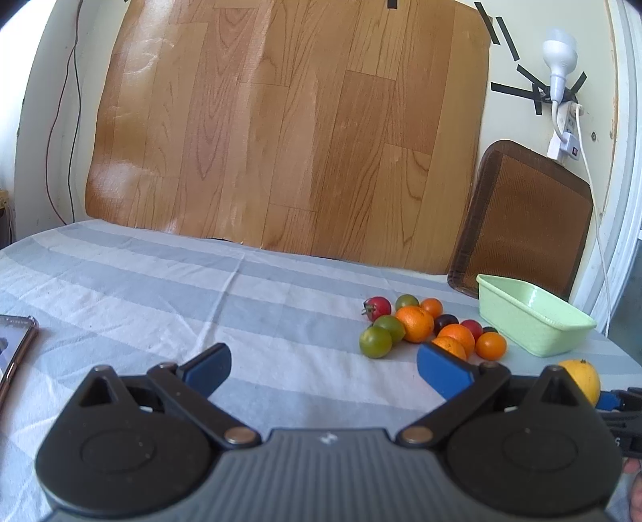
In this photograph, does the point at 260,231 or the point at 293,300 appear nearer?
the point at 293,300

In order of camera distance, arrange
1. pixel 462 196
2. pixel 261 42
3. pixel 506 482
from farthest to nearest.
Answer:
pixel 462 196 → pixel 261 42 → pixel 506 482

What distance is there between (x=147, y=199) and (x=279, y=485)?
57.9 cm

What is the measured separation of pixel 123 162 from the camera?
46.5 centimetres

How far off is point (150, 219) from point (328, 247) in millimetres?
344

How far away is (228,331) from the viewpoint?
24.4 centimetres

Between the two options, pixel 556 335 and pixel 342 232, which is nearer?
pixel 556 335

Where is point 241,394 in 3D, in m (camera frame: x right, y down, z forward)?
(-0.058, 0.078, 0.182)

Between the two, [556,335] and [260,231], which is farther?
[260,231]

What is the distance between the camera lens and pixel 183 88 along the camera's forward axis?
1.385 ft

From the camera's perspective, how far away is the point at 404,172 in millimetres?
497

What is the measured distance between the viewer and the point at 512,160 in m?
0.456

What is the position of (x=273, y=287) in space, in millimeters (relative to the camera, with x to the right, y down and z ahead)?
(-66, 13, 350)

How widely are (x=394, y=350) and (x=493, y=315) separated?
19.6 cm

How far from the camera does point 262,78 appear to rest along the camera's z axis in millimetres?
427

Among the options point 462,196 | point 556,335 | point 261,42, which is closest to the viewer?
point 556,335

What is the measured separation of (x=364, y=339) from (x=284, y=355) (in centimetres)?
6.8

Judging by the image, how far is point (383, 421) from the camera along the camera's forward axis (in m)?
0.182

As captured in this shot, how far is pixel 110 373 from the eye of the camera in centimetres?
7.4

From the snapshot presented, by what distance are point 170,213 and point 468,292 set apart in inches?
22.53

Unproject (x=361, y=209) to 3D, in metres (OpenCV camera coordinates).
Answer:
(0.058, -0.118, 0.521)

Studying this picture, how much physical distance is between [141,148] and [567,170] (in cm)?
89.8

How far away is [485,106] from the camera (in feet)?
1.476
